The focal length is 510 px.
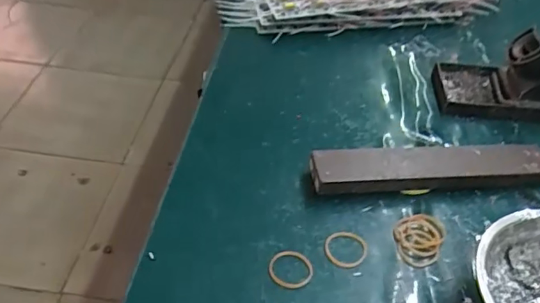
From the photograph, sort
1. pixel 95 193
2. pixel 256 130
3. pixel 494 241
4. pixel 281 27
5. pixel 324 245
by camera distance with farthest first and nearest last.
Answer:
pixel 95 193
pixel 281 27
pixel 256 130
pixel 324 245
pixel 494 241

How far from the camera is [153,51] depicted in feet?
5.110

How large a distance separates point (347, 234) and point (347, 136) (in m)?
0.108

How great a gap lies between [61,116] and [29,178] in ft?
0.795

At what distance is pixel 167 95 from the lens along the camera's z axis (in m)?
1.556

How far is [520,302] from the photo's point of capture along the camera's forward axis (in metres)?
0.334

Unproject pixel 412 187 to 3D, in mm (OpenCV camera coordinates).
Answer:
(113, 29, 404)

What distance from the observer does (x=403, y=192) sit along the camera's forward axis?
0.404 meters

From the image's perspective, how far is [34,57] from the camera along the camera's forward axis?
170.6 centimetres

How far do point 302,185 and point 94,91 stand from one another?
1.381 metres

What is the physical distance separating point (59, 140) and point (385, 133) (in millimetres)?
1304

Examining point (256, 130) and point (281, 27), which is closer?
point (256, 130)

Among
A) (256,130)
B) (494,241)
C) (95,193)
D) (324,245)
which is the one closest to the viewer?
(494,241)

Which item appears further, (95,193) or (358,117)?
(95,193)

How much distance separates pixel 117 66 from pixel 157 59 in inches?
6.49

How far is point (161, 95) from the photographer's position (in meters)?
1.547

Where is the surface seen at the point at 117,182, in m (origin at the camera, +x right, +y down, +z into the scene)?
(-0.437, 0.089, 1.466)

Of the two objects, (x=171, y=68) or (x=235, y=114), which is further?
(x=171, y=68)

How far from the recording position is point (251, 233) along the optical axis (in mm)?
376

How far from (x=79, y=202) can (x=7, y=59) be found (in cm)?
60.0

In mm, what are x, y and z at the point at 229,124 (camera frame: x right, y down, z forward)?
(-36, -24, 458)

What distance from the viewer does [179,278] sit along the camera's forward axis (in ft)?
1.126

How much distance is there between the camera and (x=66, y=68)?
1702 millimetres
